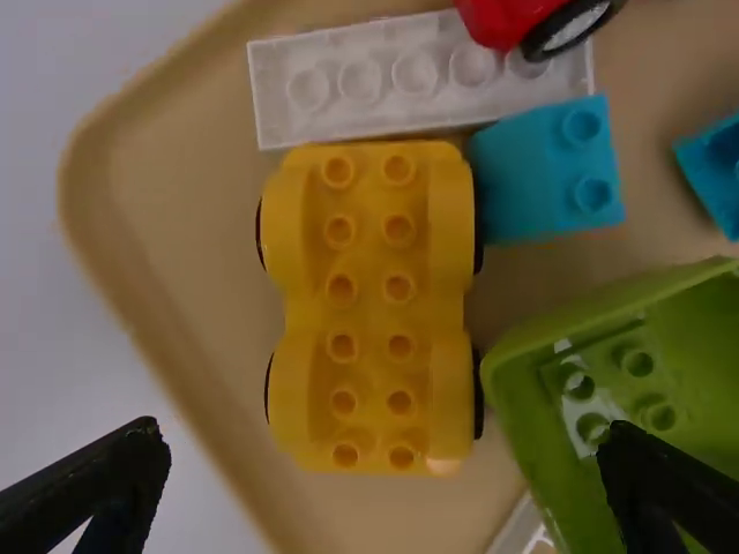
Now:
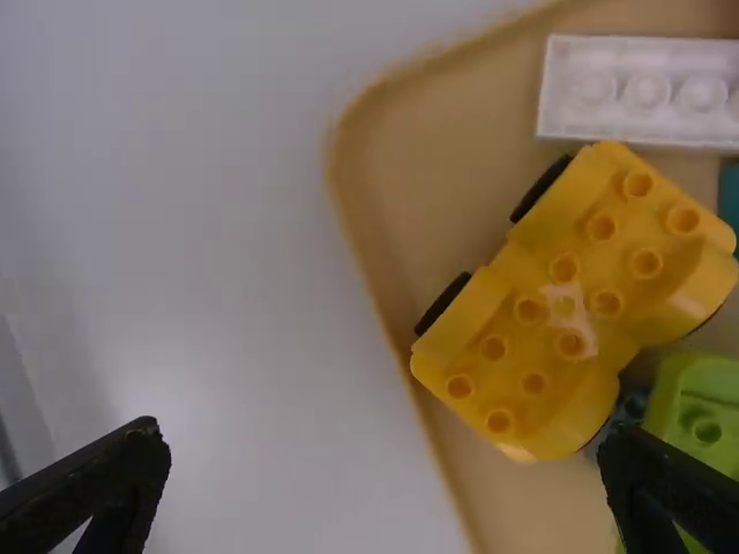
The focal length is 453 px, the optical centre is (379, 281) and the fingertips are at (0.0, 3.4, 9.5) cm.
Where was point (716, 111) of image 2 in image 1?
[435, 87]
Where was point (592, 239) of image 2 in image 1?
[339, 245]
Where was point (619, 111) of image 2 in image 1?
[344, 106]
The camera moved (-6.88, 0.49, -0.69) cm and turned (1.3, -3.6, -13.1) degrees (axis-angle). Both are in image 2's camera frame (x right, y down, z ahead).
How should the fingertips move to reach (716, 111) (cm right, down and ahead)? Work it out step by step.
Same point in image 1: (435, 87)
Lens distortion: small
Without the rotation = (435, 87) rotated by (-1.3, 3.6, 13.1) degrees = (505, 118)
Shift in x = 505 - 716 = -211 px
Pixels from centre = 505 - 379 = 126 px
Depth = (focal length * move right - pixels from centre * move ahead) / shift = (453 * (-6.88) - 126 * (-0.69)) / (-211) = (-3116.64 - (-86.94)) / (-211) = -3029.7 / (-211) = 14.4 cm
Right of the camera: about 10.9 cm
Down from the camera: about -5.5 cm
From the fingertips = (right, down, depth) - fingertips = (10.9, -5.5, 14.4) - (0.0, 3.4, 9.5) = (10.9, -8.9, 4.9) cm
Between the fingers? no
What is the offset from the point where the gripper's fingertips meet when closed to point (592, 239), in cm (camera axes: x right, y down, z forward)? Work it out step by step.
Same point in image 1: (339, 245)
Lens distortion: small
Without the rotation = (339, 245) rotated by (-1.3, 3.6, 13.1) degrees = (375, 250)
Shift in x = 375 - 592 = -217 px
Pixels from centre = 375 - 379 = -4 px
Depth = (focal length * move right - pixels from centre * move ahead) / shift = (453 * (-6.88) - (-4) * (-0.69)) / (-217) = (-3116.64 - 2.76) / (-217) = -3119.4 / (-217) = 14.4 cm
Right of the camera = (x - centre x) * depth / focal length = (592 - 379) * 14.4 / 453 = 6.8 cm
Down from the camera = (y - centre y) * depth / focal length = (239 - 281) * 14.4 / 453 = -1.3 cm
From the fingertips = (right, down, depth) - fingertips = (6.8, -1.3, 14.4) - (0.0, 3.4, 9.5) = (6.8, -4.7, 4.9) cm
Between the fingers? no
